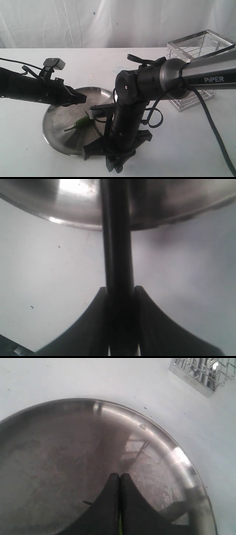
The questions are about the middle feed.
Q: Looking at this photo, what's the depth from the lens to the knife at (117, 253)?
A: approx. 10 centimetres
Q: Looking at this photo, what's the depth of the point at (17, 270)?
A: approx. 17 centimetres
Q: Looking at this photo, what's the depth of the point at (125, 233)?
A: approx. 10 centimetres
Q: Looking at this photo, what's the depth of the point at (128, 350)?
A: approx. 10 centimetres
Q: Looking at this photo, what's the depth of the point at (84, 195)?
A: approx. 12 centimetres
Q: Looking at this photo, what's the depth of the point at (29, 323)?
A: approx. 20 centimetres
